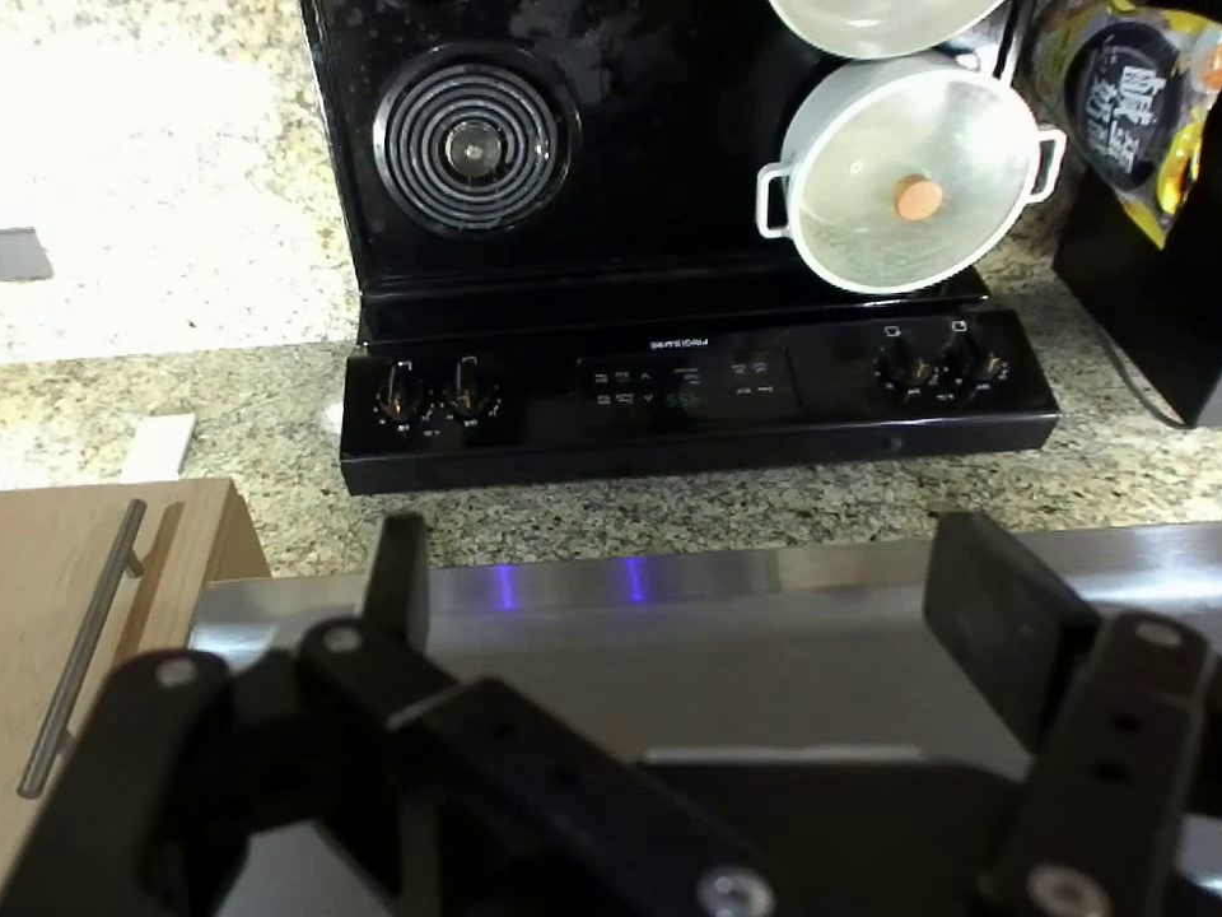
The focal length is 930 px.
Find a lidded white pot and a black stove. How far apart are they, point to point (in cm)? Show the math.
Lidded white pot: pixel (861, 217), depth ≈ 99.1 cm
Black stove: pixel (630, 166), depth ≈ 105.4 cm
Difference across the image ≈ 24.8 cm
Depth difference = 105.4 - 99.1 = 6.3 cm
Distance = √(difference across the image² + depth difference²) = √(24.8² + 6.3²) = 25.6 cm
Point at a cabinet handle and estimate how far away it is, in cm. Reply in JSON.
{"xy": [85, 650], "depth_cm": 53.2}
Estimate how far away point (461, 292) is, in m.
1.13
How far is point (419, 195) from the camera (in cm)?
106.7
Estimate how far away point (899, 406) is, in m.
0.98
